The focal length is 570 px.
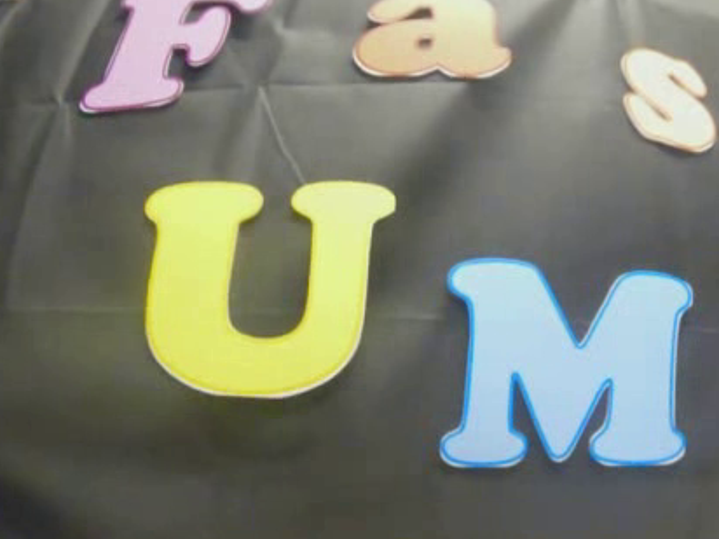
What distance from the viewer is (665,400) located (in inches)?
28.14

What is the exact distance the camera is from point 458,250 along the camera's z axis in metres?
0.805

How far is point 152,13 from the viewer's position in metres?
1.000

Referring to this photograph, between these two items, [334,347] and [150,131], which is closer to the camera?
[334,347]

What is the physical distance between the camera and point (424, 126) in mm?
884

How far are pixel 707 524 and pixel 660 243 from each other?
517 millimetres

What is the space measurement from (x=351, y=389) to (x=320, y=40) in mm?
717

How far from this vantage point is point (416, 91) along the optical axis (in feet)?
2.991

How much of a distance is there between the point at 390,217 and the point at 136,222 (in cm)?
38.5

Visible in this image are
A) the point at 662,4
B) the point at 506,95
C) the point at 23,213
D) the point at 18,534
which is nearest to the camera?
the point at 18,534

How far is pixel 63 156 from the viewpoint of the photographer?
85.6 cm

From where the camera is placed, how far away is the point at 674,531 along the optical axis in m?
0.646

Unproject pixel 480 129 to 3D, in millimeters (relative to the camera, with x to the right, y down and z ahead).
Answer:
(190, -268, 882)

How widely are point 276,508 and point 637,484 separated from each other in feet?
1.724

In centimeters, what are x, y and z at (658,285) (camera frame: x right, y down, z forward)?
(45.8, 1.0, 77.6)

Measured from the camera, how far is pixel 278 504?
2.271 feet

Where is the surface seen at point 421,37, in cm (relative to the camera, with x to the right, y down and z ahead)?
(10.1, -50.8, 97.5)

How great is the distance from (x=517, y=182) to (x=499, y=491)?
1.740 ft

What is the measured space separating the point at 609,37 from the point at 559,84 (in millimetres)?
245

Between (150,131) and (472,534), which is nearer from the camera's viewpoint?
(472,534)

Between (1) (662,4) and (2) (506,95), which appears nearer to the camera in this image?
(2) (506,95)

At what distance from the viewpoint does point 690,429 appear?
0.695 meters

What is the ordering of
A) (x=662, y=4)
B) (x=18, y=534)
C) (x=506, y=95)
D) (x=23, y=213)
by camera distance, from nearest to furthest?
(x=18, y=534) → (x=23, y=213) → (x=506, y=95) → (x=662, y=4)
